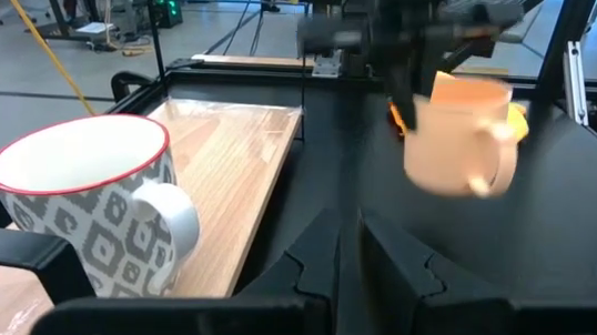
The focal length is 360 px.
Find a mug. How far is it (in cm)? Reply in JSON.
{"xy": [462, 143], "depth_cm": 28.1}
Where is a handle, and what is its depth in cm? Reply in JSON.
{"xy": [161, 199], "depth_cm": 17.3}
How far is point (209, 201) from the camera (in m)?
0.311
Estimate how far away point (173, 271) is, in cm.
19.6
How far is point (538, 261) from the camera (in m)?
0.314
